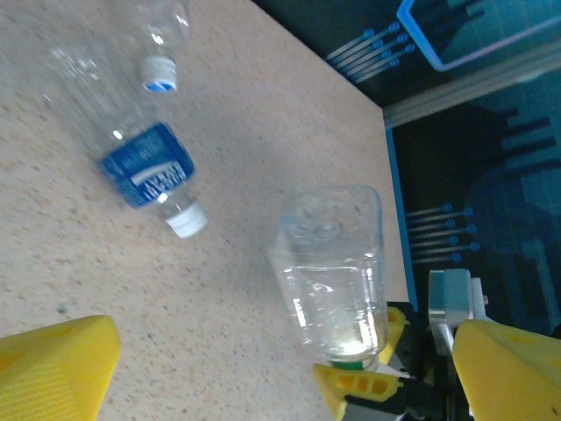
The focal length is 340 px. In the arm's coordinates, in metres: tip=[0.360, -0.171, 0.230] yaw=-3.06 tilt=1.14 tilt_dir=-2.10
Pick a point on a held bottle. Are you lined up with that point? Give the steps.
Held bottle: at (337, 272)
Spot straight below the gripper: (32, 335)
Offset right in the picture ≈ 0.070 m
Offset up in the picture ≈ 0.030 m
Picture right, in the arm's axes = (cos(yaw), sin(yaw)) = (cos(-3.06), sin(-3.06)) = (-0.997, -0.082)
Picture up, in the arm's axes = (-sin(yaw), cos(yaw)) = (0.082, -0.997)
Move = offset right × picture right + offset up × picture up = 0.070 × (-0.997, -0.082) + 0.030 × (0.082, -0.997) = (-0.067, -0.036) m
New position = tip + move = (0.360, -0.171) + (-0.067, -0.036) = (0.293, -0.207) m
Length of the move = √((-0.067)² + (-0.036)²) = 0.076 m
Lined up (within 0.02 m)? 0.076 ≥ 0.02, so no
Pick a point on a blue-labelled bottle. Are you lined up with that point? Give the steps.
Blue-labelled bottle: at (145, 162)
Spot straight below the gripper: (32, 335)
Offset right in the picture ≈ 0.031 m
Offset up in the picture ≈ 0.124 m
Picture right, in the arm's axes = (cos(yaw), sin(yaw)) = (cos(-3.06), sin(-3.06)) = (-0.997, -0.082)
Picture up, in the arm's axes = (-sin(yaw), cos(yaw)) = (0.082, -0.997)
Move = offset right × picture right + offset up × picture up = 0.031 × (-0.997, -0.082) + 0.124 × (0.082, -0.997) = (-0.021, -0.126) m
New position = tip + move = (0.360, -0.171) + (-0.021, -0.126) = (0.339, -0.297) m
Length of the move = √((-0.021)² + (-0.126)²) = 0.128 m
Lined up (within 0.02 m)? 0.128 ≥ 0.02, so no
